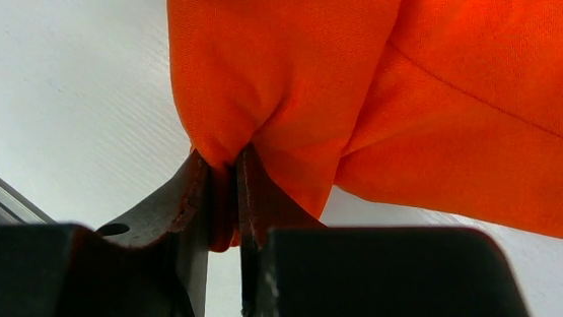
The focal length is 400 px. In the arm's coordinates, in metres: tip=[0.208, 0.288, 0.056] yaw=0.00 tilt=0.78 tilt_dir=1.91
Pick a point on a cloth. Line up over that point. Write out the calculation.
Cloth: at (365, 15)
Spot straight below the gripper: (249, 134)
Gap right in the image ≈ 0.048 m
Gap up in the image ≈ 0.049 m
Image right, in the arm's axes = (cos(yaw), sin(yaw)) = (cos(0.00), sin(0.00)) = (1.000, 0.000)
Image up, in the arm's axes = (-sin(yaw), cos(yaw)) = (0.000, 1.000)
Move = gap right * image right + gap up * image up = 0.048 * (1.000, 0.000) + 0.049 * (0.000, 1.000) = (0.048, 0.049) m
New position = tip + move = (0.208, 0.288) + (0.048, 0.049) = (0.256, 0.337) m
Distance to move = sqrt(0.048^2 + 0.049^2) = 0.069 m
Already lined up (within 0.02 m)? 0.069 >= 0.02, so no
